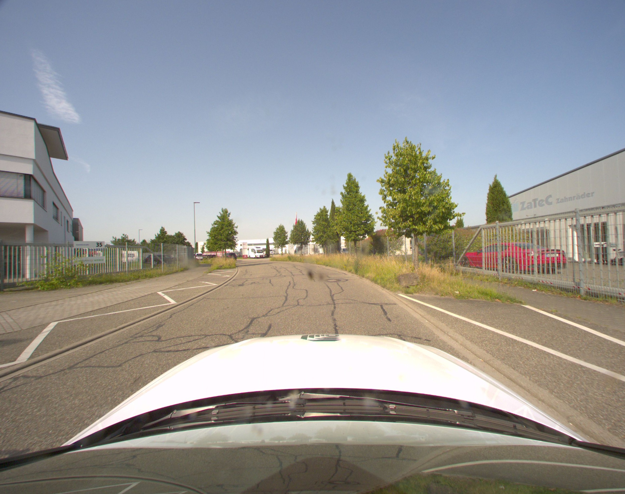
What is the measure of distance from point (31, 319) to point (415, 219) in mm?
11332

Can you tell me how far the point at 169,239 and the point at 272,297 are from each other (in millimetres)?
50079

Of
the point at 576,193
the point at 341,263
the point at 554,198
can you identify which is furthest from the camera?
the point at 554,198

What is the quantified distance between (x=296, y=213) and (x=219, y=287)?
1206 inches

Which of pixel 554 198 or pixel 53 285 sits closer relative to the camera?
pixel 53 285

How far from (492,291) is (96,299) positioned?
12088mm

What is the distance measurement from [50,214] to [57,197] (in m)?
5.25

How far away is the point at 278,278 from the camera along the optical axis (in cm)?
1192

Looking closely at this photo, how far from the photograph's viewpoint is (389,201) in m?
8.98

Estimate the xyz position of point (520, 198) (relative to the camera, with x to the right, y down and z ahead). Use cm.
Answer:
(2806, -640, 3223)

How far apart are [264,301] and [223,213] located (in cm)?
1915

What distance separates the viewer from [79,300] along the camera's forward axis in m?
7.79

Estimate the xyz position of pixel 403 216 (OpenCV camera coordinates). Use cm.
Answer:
(305, -103, 824)

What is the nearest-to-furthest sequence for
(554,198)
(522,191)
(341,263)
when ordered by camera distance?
(341,263) → (554,198) → (522,191)

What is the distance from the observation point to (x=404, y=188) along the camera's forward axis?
888cm

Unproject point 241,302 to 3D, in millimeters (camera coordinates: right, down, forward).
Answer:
(-2234, 1661, 6958)

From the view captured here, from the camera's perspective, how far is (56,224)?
910 inches

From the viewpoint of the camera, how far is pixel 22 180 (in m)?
14.6

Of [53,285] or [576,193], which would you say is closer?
[53,285]

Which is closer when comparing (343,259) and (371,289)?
(371,289)

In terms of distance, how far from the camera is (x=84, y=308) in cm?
670

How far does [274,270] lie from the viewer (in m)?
17.1

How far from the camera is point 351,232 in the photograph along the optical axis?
1577 cm
